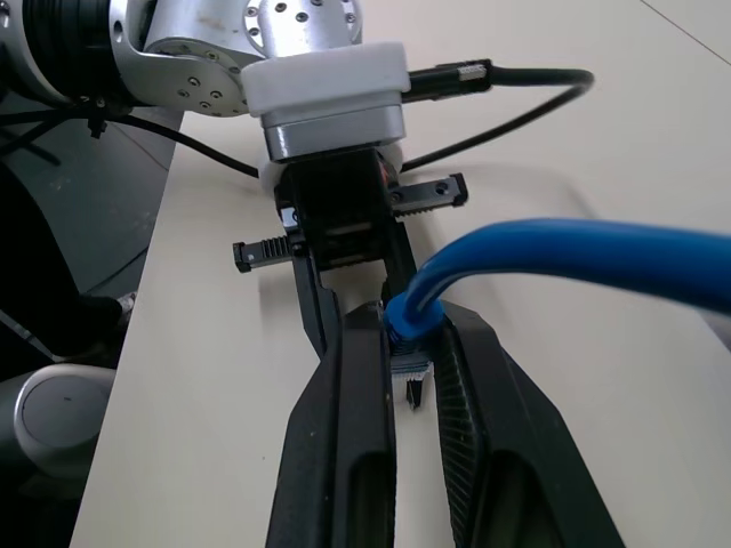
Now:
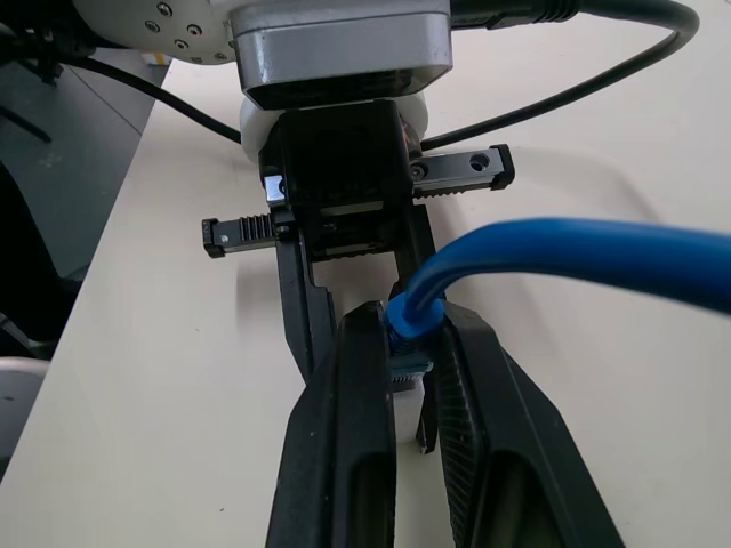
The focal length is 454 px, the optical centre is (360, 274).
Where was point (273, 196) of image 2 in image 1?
[288, 223]
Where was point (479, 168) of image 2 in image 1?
[441, 192]
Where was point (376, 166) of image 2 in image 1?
[358, 197]
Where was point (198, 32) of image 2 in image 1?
[219, 96]
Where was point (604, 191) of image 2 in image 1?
[551, 194]
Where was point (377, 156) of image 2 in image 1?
[358, 190]
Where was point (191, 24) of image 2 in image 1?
[213, 91]
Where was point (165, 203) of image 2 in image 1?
[194, 228]
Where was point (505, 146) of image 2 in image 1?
[460, 175]
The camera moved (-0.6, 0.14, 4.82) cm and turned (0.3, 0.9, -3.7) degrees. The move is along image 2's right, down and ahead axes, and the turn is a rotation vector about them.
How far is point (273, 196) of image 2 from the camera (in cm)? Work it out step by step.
Same point in image 1: (288, 223)
Lens distortion: small
With the camera's turn undone = (288, 223) rotated by (-0.3, -0.9, 3.7) degrees = (284, 220)
Parallax in y = 220 − 196 = 24 px
Pixels from centre = 220 − 274 = -54 px
Depth = (focal length × move down − pixels from centre × move ahead) ÷ parallax = (454 × 0.14 − (-54) × 4.82) ÷ 24 = (63.56 − (-260.28)) ÷ 24 = 323.84 ÷ 24 = 13.5 cm
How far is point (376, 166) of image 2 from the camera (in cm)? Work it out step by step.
Same point in image 1: (358, 197)
Lens distortion: small
With the camera's turn undone = (358, 197) rotated by (-0.3, -0.9, 3.7) degrees = (356, 199)
Parallax in y = 199 − 166 = 33 px
Pixels from centre = 199 − 274 = -75 px
Depth = (focal length × move down − pixels from centre × move ahead) ÷ parallax = (454 × 0.14 − (-75) × 4.82) ÷ 33 = (63.56 − (-361.5)) ÷ 33 = 425.06 ÷ 33 = 12.9 cm
